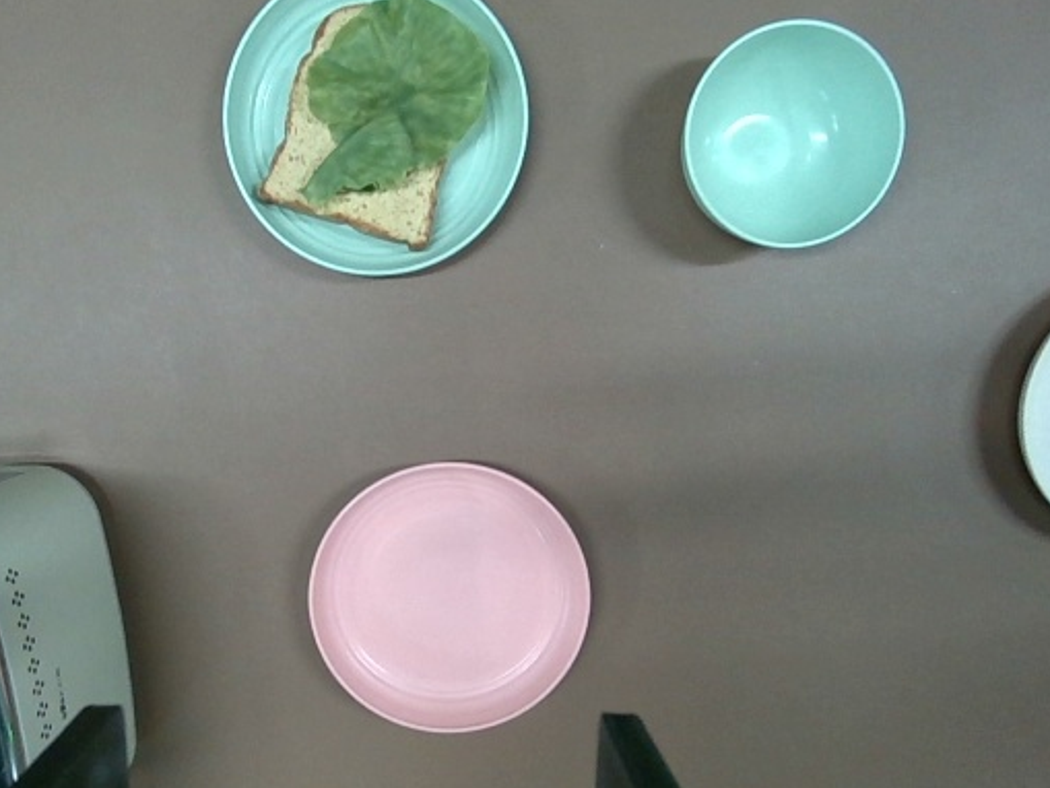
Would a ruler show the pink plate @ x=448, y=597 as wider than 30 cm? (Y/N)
N
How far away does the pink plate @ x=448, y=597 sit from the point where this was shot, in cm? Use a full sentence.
The pink plate @ x=448, y=597 lies at roughly 58.3 cm from the camera.
